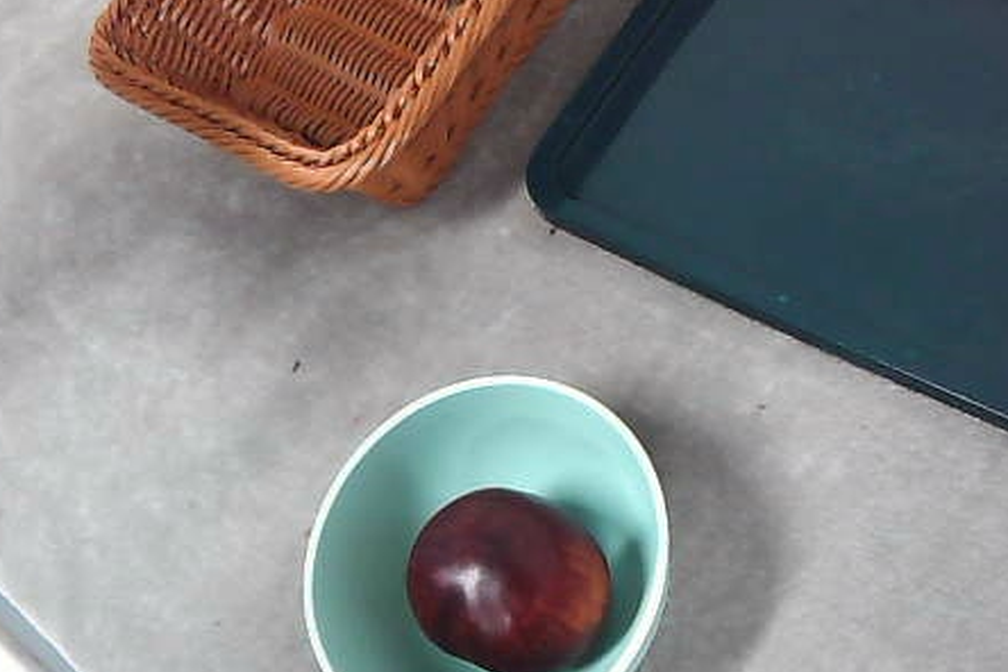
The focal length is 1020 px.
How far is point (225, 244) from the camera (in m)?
0.476
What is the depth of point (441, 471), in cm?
36.3
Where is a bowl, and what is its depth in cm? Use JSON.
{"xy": [371, 541], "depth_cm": 36.0}
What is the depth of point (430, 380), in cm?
41.0
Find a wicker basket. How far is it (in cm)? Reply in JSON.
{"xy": [318, 62], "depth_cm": 48.5}
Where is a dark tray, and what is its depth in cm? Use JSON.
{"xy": [920, 173], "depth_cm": 36.3}
